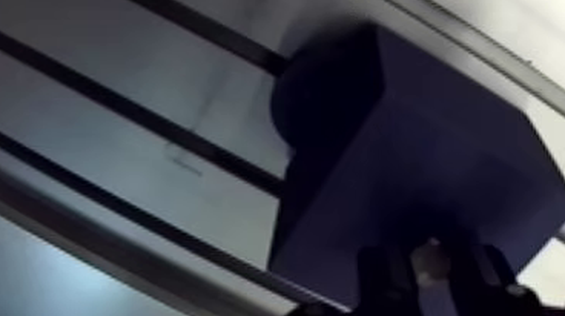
Seen from the camera, the spot at (20, 46) lies at a depth of 10.1 inches.
The distance between the lens and the blue block at (413, 171) is 6.7 inches.
The distance between the lens and the spot at (17, 226) is 11.0 inches.
The distance between the lens and the spot at (278, 148) is 10.0 inches.
